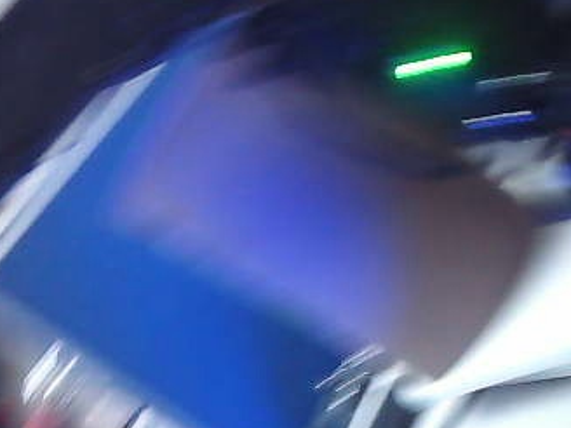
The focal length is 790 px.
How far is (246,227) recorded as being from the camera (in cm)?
51.0

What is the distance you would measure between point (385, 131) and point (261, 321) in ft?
1.46

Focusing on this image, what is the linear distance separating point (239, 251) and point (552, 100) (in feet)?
0.94

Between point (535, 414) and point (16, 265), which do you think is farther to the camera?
point (16, 265)

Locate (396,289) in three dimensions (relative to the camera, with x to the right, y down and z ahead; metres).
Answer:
(0.072, 0.050, 0.515)

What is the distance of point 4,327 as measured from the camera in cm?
86.1

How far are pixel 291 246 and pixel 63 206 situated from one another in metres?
0.46

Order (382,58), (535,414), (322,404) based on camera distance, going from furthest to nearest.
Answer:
(322,404), (535,414), (382,58)

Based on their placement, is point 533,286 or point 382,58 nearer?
point 382,58

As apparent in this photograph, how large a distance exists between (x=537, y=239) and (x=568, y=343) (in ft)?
0.46

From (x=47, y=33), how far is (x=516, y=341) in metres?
0.31

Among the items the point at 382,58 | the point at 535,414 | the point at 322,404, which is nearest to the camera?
the point at 382,58

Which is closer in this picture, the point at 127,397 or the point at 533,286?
the point at 533,286

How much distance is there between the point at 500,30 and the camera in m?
0.28

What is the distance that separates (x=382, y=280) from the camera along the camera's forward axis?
51.4 centimetres

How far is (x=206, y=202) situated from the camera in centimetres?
50.6

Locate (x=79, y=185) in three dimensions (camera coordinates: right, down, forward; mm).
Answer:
(-223, -30, 910)

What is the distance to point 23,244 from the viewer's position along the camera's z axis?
0.88 metres

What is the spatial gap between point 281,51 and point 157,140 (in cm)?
19.5

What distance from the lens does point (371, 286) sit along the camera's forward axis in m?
0.52

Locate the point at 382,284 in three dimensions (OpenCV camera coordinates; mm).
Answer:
(63, 46, 515)

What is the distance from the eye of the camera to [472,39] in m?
0.28

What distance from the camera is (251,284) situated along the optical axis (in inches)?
21.23
